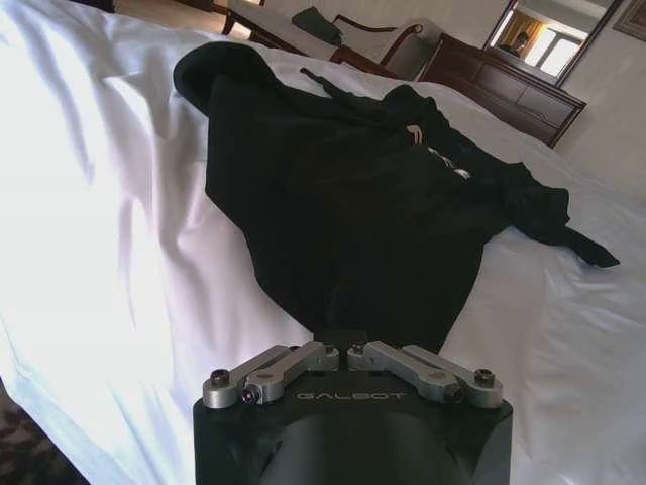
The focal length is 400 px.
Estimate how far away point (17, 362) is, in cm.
36.5
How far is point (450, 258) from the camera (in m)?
0.326
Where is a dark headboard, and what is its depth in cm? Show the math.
Location: (528, 103)
Edges: (433, 56), (569, 125)
Apparent span = sqrt((569 - 433)^2 + (125 - 56)^2) = 153 px
Actual span: about 111.6 cm
Depth = focal length * actual span / apparent span = 400 * 111.6 / 153 = 291.8 cm
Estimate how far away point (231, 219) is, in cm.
26.9
